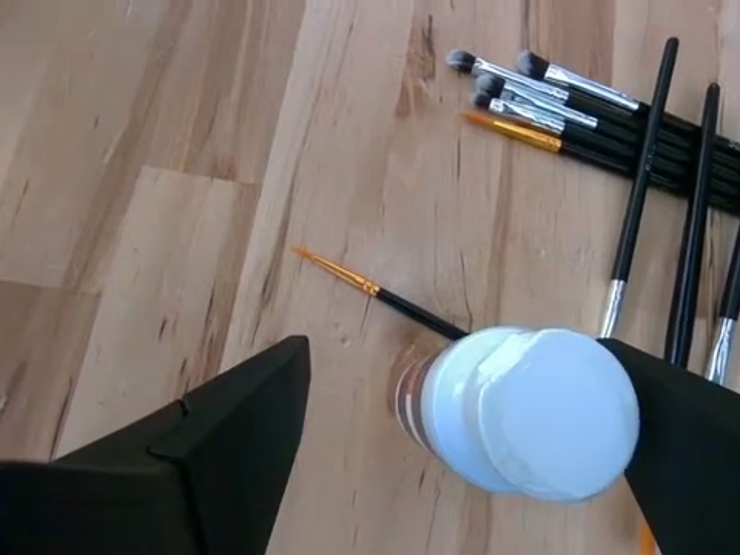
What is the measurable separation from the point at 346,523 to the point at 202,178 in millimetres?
131

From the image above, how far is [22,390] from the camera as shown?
168 millimetres

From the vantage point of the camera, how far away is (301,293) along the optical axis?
0.588 ft

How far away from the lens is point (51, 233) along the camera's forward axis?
0.181m

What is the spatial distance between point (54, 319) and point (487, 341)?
14.9cm

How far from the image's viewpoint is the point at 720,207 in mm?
192

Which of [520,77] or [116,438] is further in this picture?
[520,77]

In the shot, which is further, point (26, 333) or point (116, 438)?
point (26, 333)

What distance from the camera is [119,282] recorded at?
0.178m

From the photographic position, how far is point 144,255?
0.591 feet

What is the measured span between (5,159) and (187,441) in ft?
0.569

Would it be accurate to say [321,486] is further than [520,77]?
No

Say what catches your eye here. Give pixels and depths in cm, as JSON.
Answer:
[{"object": "small bottle", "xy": [534, 407], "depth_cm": 7.5}, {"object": "cap", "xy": [588, 417], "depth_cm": 7.5}]

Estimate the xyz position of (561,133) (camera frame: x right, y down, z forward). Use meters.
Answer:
(0.077, -0.057, 0.194)

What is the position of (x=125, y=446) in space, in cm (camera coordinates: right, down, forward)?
(-3.0, 2.1, 6.4)

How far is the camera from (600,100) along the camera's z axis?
197 mm

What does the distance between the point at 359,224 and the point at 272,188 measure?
0.115 feet

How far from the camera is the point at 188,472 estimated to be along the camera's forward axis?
0.199 feet
